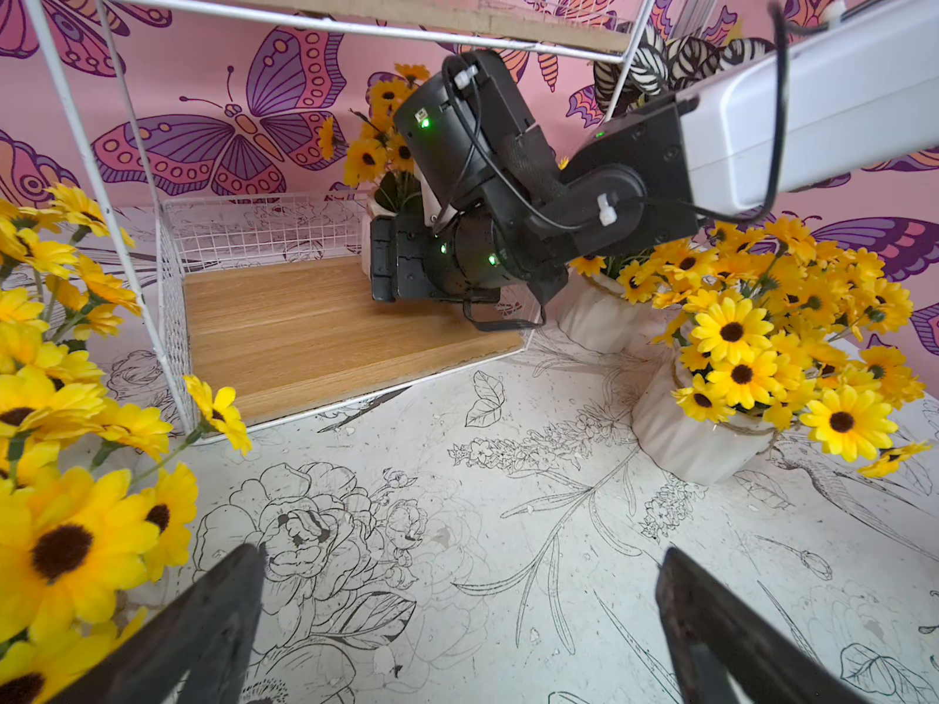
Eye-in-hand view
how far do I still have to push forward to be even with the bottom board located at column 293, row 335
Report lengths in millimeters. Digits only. 255
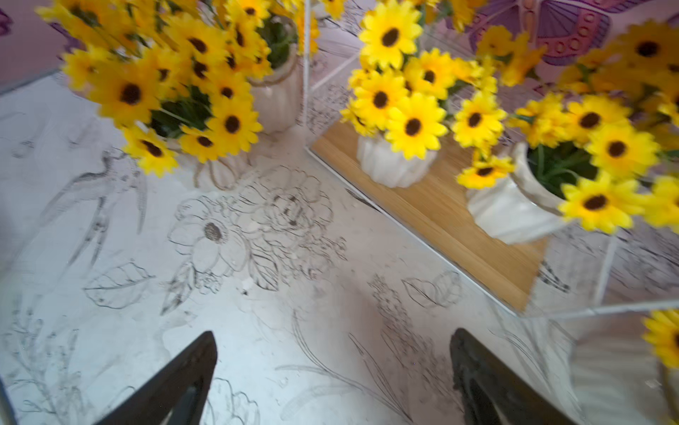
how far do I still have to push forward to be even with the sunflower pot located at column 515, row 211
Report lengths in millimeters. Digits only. 147
